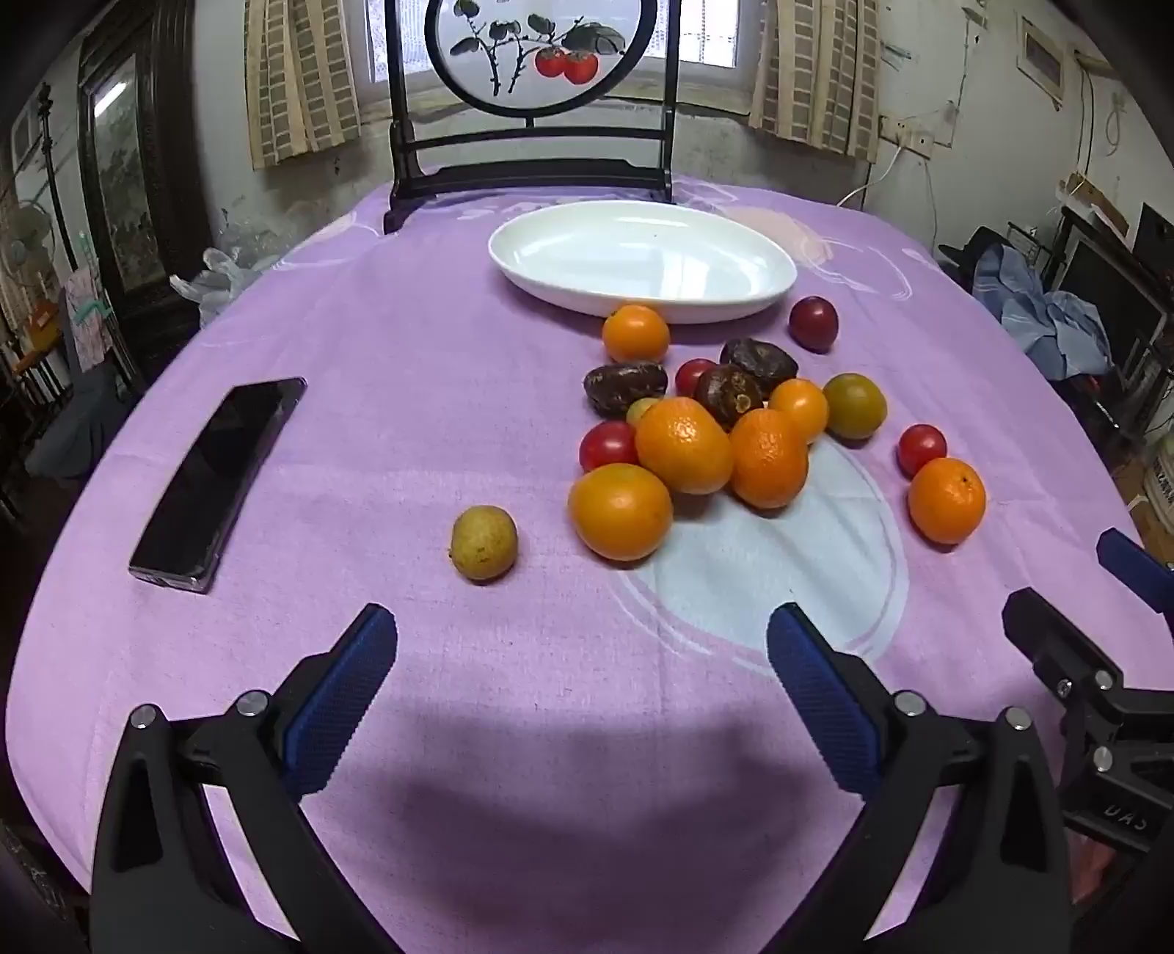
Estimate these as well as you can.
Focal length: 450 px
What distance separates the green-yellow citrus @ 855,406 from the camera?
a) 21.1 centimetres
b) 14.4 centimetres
a
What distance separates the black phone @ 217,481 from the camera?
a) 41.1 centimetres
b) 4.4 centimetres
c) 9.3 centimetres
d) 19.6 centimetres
d
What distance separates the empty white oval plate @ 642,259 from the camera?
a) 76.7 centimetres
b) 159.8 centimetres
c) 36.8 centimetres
c
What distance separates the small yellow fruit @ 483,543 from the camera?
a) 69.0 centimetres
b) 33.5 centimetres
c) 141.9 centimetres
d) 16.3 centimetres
d
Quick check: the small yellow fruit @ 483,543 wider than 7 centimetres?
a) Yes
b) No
b
